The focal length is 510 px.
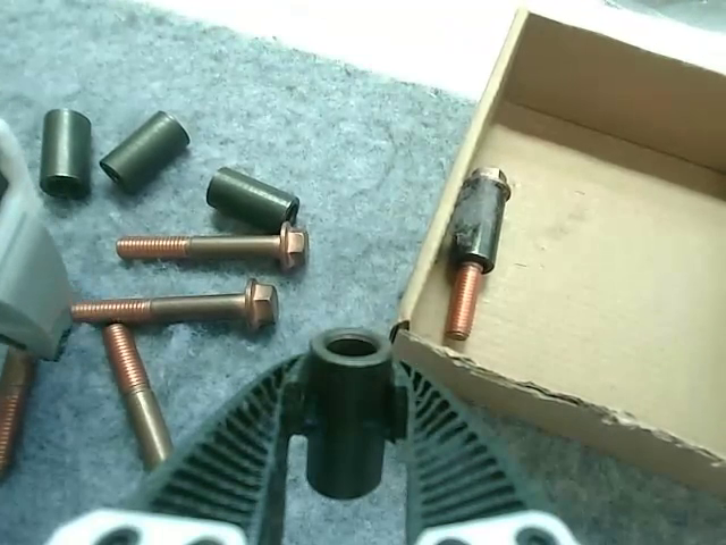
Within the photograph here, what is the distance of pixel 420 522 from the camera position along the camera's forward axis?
7.7 centimetres

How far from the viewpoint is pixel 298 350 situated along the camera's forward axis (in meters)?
0.195

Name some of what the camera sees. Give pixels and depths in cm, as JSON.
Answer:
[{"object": "cardboard box", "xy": [635, 330], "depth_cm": 20.7}, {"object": "upright dark sleeve", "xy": [347, 437], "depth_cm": 11.0}]

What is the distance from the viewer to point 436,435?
3.76 inches

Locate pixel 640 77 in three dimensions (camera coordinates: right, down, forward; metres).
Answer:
(0.113, -0.083, 0.219)

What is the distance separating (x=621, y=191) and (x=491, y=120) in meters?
0.068

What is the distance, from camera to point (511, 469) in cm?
8.7

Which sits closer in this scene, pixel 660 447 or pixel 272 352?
pixel 660 447

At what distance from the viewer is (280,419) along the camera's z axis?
0.326 ft

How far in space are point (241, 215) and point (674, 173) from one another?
0.200 metres

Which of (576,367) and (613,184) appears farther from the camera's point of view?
(613,184)

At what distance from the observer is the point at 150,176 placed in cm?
21.6

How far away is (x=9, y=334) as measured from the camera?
0.482 feet

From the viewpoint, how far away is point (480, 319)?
204 millimetres

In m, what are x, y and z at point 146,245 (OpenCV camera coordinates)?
(-0.090, -0.011, 0.201)

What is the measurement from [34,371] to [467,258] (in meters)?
0.163

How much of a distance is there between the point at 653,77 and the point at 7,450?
28.1cm

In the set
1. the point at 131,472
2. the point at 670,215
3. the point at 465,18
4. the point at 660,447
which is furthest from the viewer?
the point at 465,18
